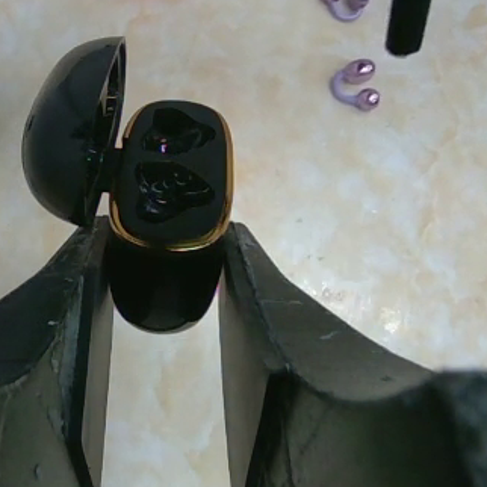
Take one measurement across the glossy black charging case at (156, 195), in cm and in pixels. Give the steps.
Actual size ~ 5.2 cm
Opposite edges: (59, 62), (218, 280)
Size in pixels = sqrt((218 - 59)**2 + (280 - 62)**2) = 270 px
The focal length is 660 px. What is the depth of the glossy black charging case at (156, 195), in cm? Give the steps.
Distance from the camera = focal length * actual size / size in pixels = 660 * 5.2 / 270 = 12.7 cm
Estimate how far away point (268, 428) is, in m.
0.072
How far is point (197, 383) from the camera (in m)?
0.299
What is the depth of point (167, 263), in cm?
11.4
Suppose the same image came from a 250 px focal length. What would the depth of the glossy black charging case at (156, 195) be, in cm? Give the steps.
Distance from the camera = focal length * actual size / size in pixels = 250 * 5.2 / 270 = 4.8 cm
